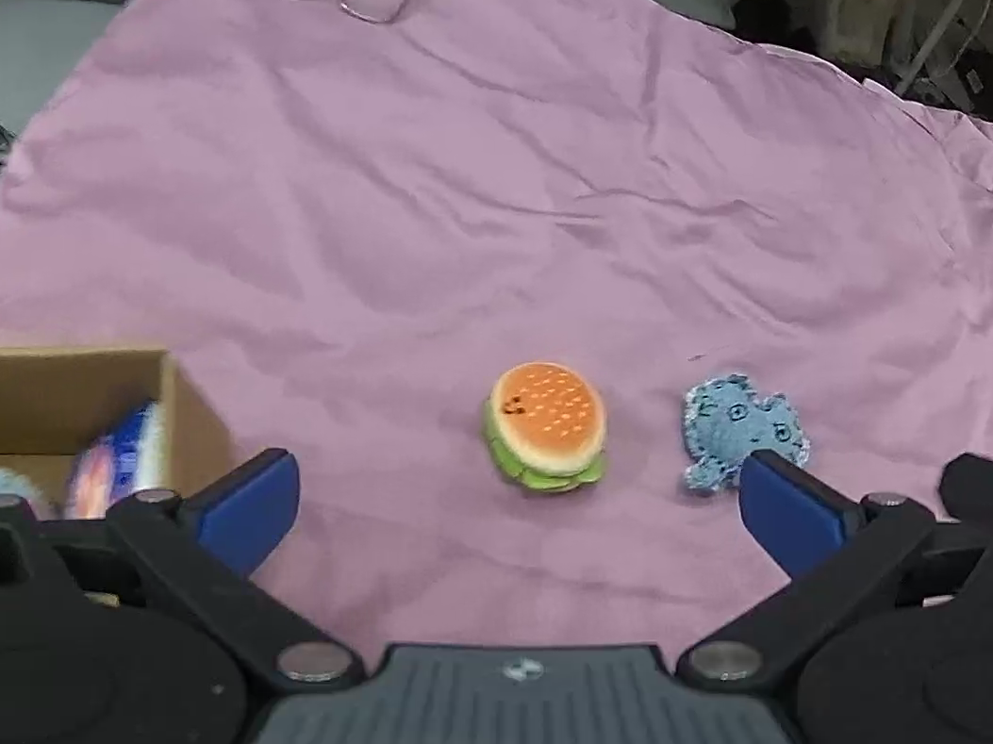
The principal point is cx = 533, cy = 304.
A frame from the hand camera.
Where in 3D space is the small blue-grey plush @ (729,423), relative to the camera? Use the camera axes x right, y down, z forward and give the answer in m.
=> (0.098, 0.064, 0.317)
Give me the signed offset of the burger-shaped soft toy from the camera along each of the axes x right, y down, z forward, in m.
=> (0.011, 0.056, 0.297)
